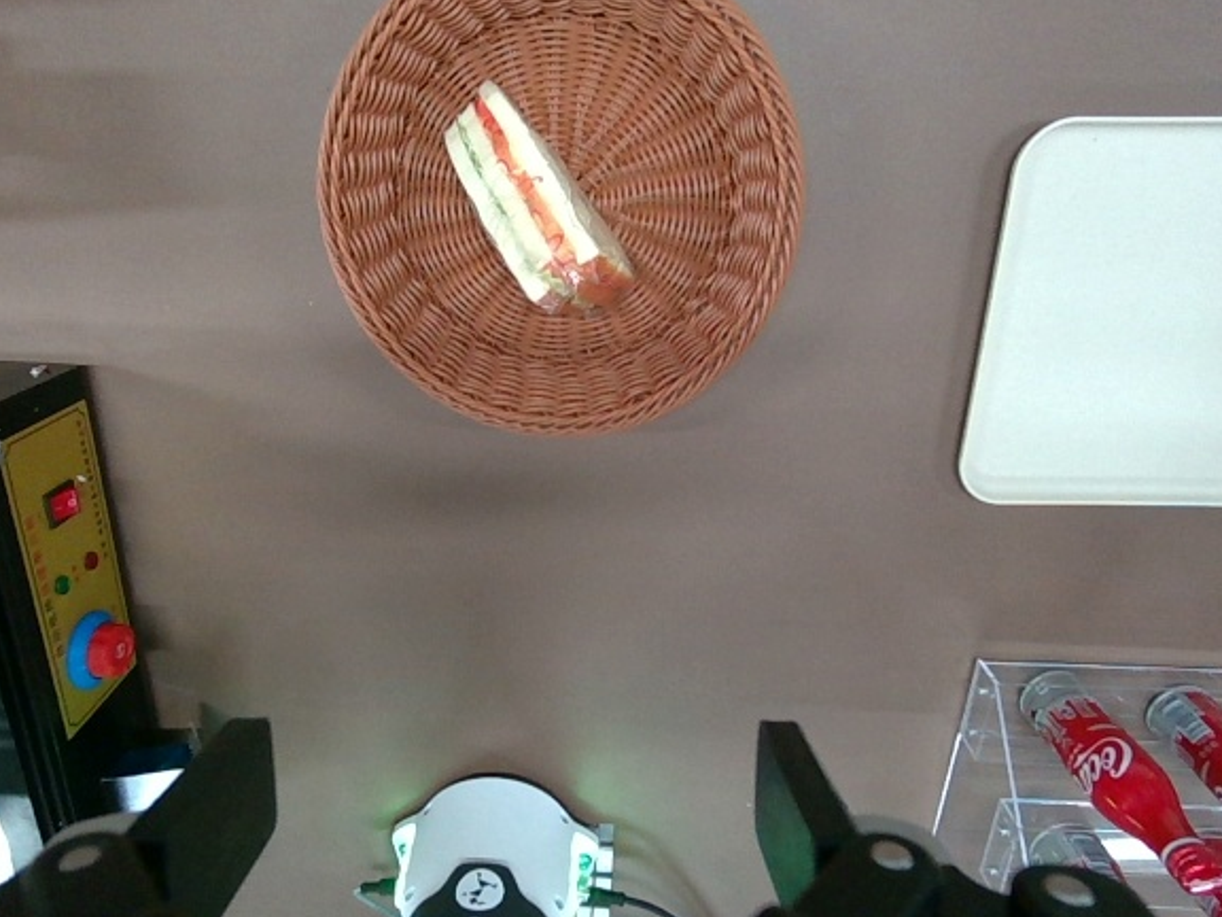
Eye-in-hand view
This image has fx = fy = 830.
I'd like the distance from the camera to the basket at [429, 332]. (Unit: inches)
About 21.9 inches.
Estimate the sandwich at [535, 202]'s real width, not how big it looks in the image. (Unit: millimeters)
About 56 millimeters.
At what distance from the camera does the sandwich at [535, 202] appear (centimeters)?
About 45.3 centimeters.
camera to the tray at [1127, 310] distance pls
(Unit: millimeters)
About 562 millimeters.
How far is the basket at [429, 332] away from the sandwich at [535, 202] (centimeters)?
About 13.9 centimeters.
